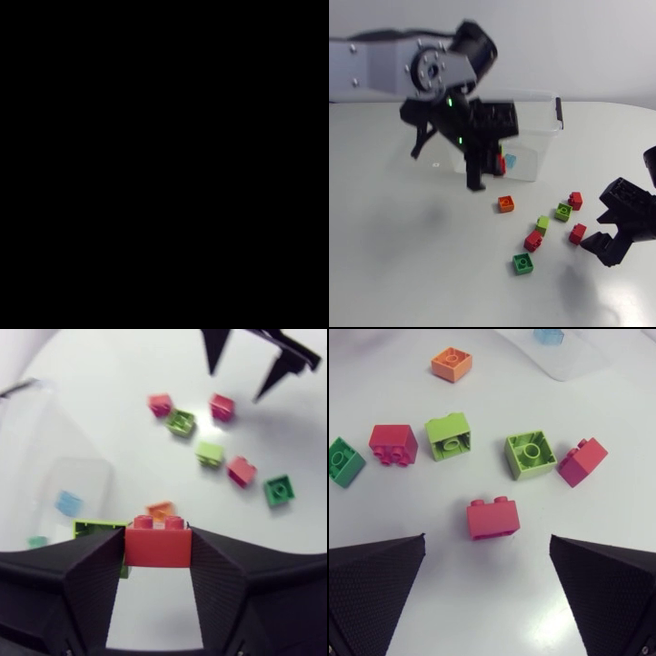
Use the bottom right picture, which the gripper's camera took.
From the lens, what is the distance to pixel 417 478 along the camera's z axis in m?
0.172

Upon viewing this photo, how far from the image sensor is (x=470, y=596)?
14.7 centimetres

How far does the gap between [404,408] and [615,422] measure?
230 millimetres

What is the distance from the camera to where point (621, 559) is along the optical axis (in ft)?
0.178

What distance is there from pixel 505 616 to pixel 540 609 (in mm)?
28

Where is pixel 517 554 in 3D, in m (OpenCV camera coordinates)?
(0.019, 0.047, 0.160)

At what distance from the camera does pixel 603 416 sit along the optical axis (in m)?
0.213

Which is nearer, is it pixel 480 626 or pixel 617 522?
pixel 480 626

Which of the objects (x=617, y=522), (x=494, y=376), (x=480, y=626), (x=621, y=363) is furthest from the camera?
(x=621, y=363)

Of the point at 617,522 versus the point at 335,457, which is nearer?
the point at 335,457

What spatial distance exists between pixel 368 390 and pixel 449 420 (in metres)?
0.133

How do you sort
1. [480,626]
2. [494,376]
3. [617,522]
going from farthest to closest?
1. [494,376]
2. [617,522]
3. [480,626]

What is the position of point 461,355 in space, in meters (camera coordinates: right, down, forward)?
(-0.033, -0.147, 0.200)

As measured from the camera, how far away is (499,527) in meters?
0.134

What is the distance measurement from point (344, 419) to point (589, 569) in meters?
0.248

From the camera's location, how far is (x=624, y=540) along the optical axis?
6.65 inches

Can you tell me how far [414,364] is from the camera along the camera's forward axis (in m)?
0.217

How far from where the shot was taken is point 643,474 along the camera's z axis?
0.635 ft

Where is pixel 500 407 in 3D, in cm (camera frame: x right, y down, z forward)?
(0.8, -8.3, 20.2)

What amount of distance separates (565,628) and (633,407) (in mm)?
267

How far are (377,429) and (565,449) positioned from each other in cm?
16.5

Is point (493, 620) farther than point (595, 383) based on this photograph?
No

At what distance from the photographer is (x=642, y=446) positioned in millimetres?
206
